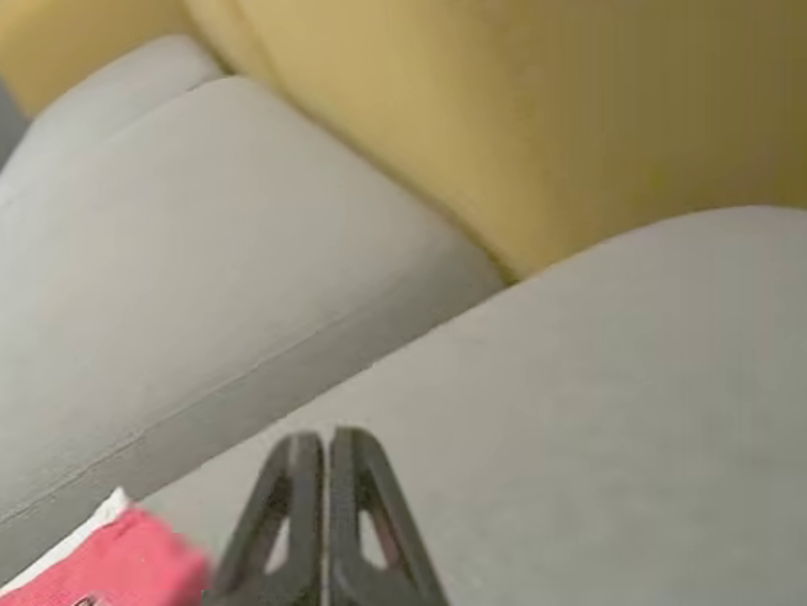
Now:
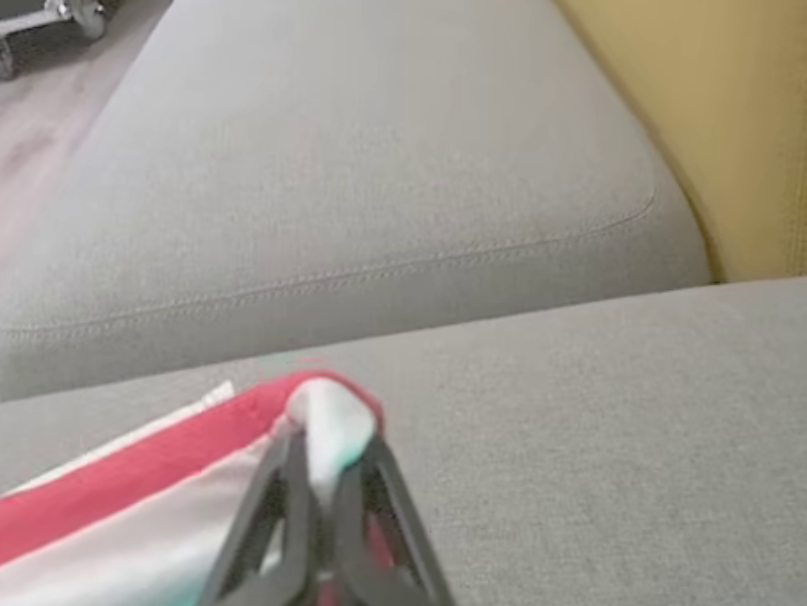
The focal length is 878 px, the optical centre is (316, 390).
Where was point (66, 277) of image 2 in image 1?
out of view
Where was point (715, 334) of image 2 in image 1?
[491, 337]
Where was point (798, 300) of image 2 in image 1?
[563, 276]
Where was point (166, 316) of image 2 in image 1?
out of view
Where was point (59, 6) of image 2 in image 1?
out of view
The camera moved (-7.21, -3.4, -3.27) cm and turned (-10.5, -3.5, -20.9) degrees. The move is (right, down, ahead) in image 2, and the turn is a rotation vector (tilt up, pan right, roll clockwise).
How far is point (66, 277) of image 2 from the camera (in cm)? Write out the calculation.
In image 1: out of view, so can't triangulate
Depth ≈ 67.7 cm
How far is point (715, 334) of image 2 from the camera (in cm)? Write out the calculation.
In image 1: (491, 337)
Lens distortion: small
Corrected for the turn = (491, 337) rotated by (10.5, 3.5, 20.9) degrees = (588, 253)
Shift in x = 588 - 715 = -127 px
Pixels from centre = 588 - 316 = 272 px
Depth = (focal length * move right - pixels from centre * move ahead) / shift = (878 * (-7.21) - 272 * (-3.27)) / (-127) = (-6330.38 - (-889.44)) / (-127) = -5440.94 / (-127) = 42.8 cm
